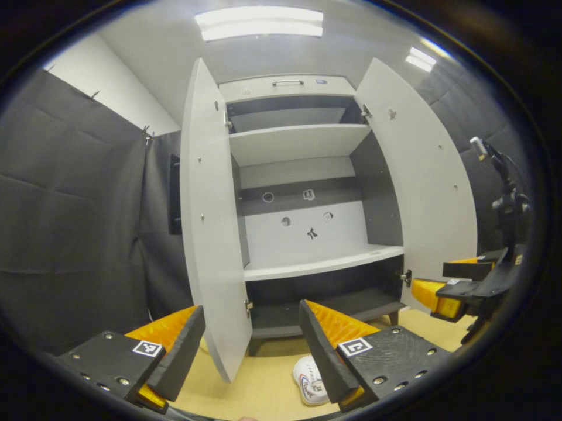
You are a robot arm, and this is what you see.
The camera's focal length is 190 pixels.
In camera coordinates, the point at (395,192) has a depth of 19.3 inches.
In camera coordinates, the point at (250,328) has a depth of 15.8 inches.
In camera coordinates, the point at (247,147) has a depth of 25.3 inches.
